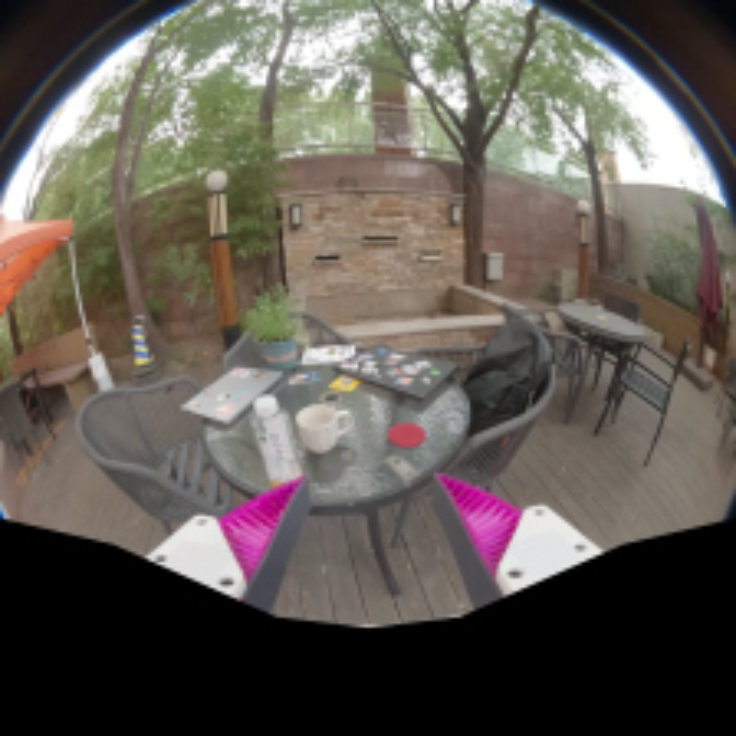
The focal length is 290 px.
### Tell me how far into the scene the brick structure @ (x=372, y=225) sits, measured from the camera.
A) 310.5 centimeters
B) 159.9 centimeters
A

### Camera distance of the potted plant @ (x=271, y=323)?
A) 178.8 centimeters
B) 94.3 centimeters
B

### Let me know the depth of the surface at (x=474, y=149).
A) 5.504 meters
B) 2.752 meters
B

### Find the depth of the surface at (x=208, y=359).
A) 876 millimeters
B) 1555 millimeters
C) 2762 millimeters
C

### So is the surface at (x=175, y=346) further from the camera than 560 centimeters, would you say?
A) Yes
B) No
B

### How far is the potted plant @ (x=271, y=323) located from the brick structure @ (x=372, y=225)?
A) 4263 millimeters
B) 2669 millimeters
B

